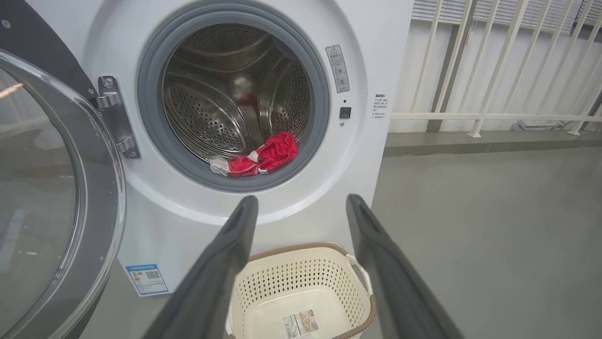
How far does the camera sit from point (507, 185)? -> Roughly 112.6 cm
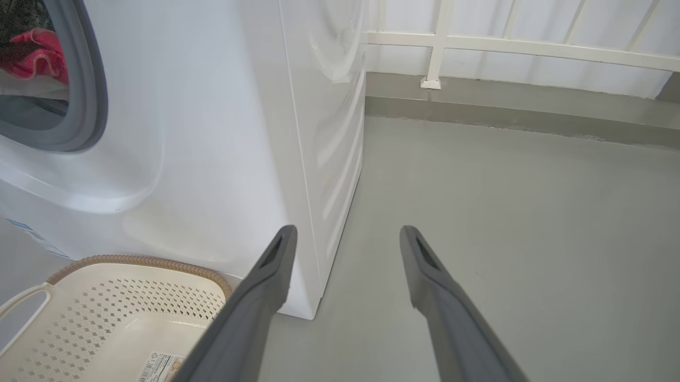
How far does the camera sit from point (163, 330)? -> Roughly 42.4 cm
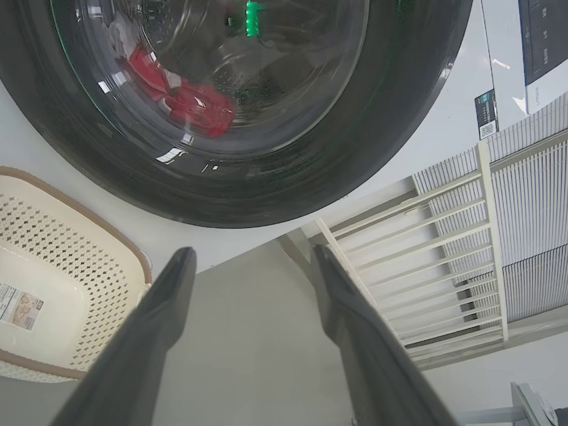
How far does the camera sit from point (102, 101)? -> Roughly 34.6 cm
